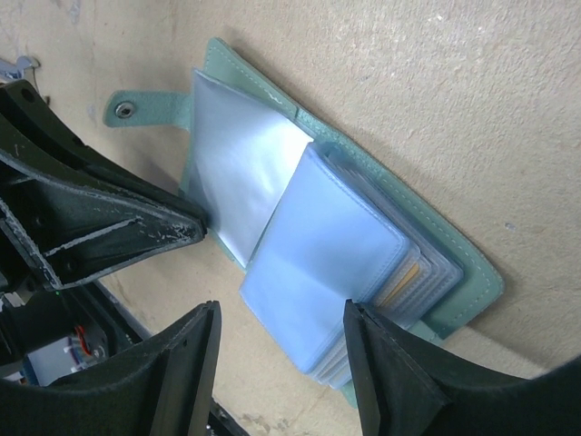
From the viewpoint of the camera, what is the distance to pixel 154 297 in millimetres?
325

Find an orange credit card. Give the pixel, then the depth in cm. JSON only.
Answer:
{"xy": [409, 274], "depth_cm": 13.5}

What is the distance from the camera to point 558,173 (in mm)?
114

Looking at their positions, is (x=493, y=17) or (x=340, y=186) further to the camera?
(x=340, y=186)

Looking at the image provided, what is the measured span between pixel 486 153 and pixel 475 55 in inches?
1.18

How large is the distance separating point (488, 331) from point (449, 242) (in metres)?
0.035

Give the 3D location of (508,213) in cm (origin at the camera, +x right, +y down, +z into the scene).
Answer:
(7.0, -0.2, 12.6)

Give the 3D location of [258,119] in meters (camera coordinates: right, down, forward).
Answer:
(-0.014, -0.043, 0.172)

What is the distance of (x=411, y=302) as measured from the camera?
0.469 feet

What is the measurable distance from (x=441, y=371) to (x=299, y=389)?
0.169 meters

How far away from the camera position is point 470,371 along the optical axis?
7.7 cm

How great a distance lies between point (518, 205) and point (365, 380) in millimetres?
72

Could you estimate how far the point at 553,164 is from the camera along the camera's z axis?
0.114 metres

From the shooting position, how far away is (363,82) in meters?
0.147

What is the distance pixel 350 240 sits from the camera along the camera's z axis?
14.5 cm

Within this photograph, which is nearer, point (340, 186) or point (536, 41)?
point (536, 41)

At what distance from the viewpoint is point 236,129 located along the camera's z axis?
0.180 metres

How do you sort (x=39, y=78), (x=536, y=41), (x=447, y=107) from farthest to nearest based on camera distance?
(x=39, y=78) → (x=447, y=107) → (x=536, y=41)
